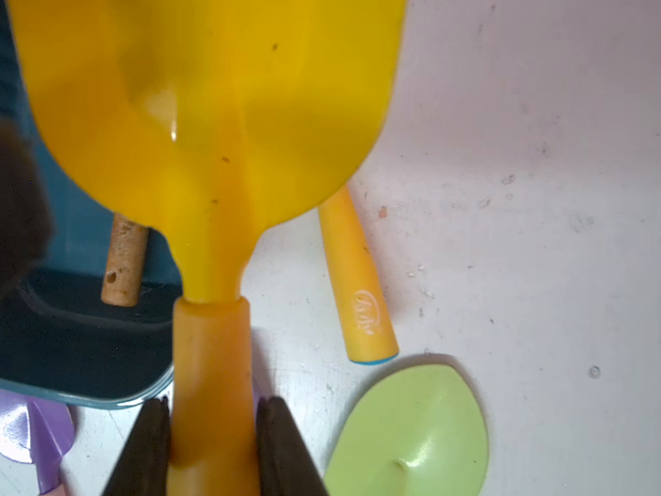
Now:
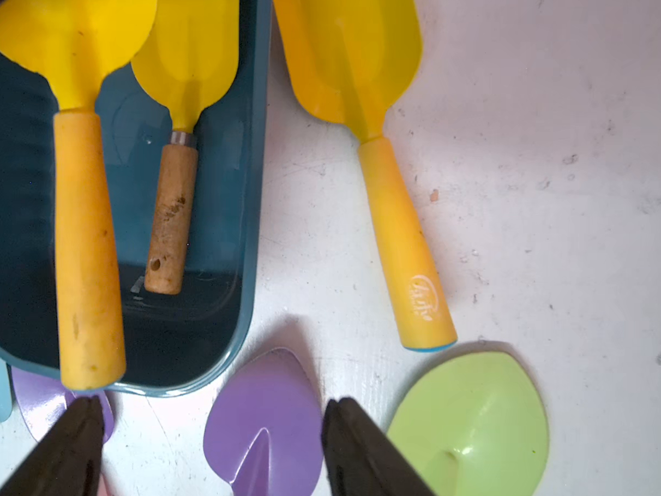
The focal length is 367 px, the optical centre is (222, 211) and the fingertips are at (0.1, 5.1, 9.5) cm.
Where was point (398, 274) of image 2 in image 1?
[344, 289]
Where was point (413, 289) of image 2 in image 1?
[357, 304]
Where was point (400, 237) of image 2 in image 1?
[345, 252]
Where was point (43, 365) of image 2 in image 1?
out of view
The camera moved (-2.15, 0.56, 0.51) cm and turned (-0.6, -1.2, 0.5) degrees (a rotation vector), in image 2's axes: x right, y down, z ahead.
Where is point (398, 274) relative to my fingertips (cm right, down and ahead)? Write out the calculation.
Match in image 1: (344, 289)
Lens distortion: small
With the camera's turn undone = (344, 289) rotated by (0.6, 1.2, -0.5) degrees = (353, 284)
Disparity in x = 353 − 398 = -45 px
Pixels from centre = 353 − 222 = 131 px
Depth = (focal length × move right − pixels from centre × move ahead) / disparity = (367 × (-2.15) − 131 × 0.51) / (-45) = (-789.05 − 66.81) / (-45) = -855.86 / (-45) = 19.0 cm
Right of the camera ≈ 9.1 cm
Down from the camera ≈ 3.1 cm
From the fingertips = (right, down, depth) − fingertips = (9.1, 3.1, 19.0) − (0.1, 5.1, 9.5) = (9.0, -2.0, 9.5) cm
Would closing now pinch that exact spot? no
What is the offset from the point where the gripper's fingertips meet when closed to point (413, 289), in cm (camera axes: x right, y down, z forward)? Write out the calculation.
Match in image 1: (357, 304)
Lens distortion: small
With the camera's turn undone = (357, 304) rotated by (0.6, 1.2, -0.5) degrees = (366, 299)
Disparity in x = 366 − 413 = -47 px
Pixels from centre = 366 − 222 = 144 px
Depth = (focal length × move right − pixels from centre × move ahead) / disparity = (367 × (-2.15) − 144 × 0.51) / (-47) = (-789.05 − 73.44) / (-47) = -862.49 / (-47) = 18.4 cm
Right of the camera ≈ 9.7 cm
Down from the camera ≈ 3.6 cm
From the fingertips = (right, down, depth) − fingertips = (9.7, 3.6, 18.4) − (0.1, 5.1, 9.5) = (9.6, -1.5, 8.9) cm
Would closing now pinch that exact spot? no
